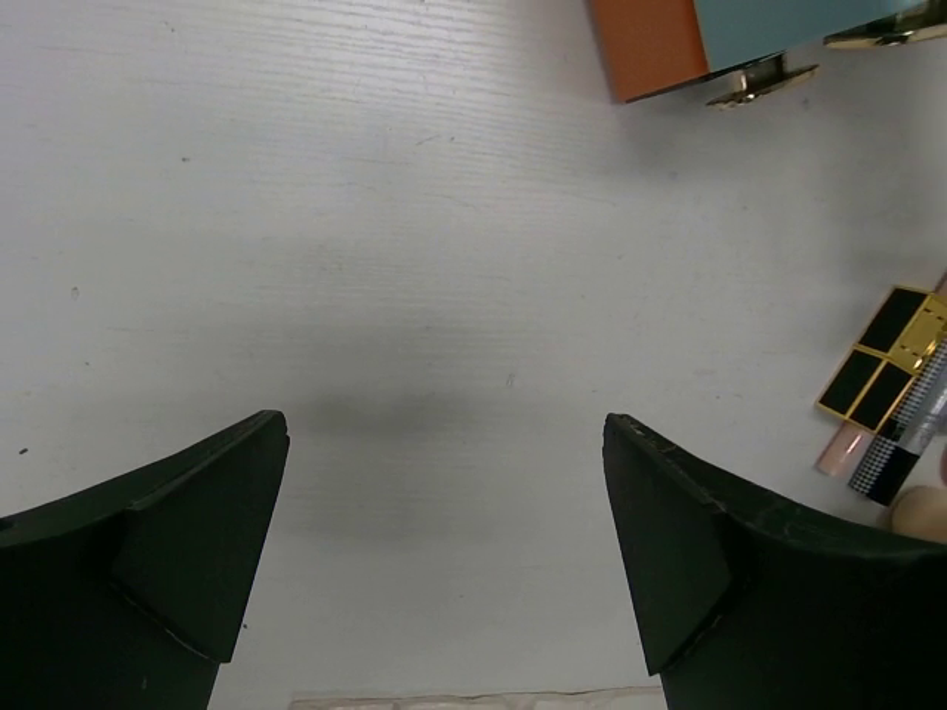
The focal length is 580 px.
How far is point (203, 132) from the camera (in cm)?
23.5
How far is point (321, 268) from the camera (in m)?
0.258
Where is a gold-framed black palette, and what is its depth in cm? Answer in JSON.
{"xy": [884, 370], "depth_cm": 29.1}
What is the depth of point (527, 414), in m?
0.293
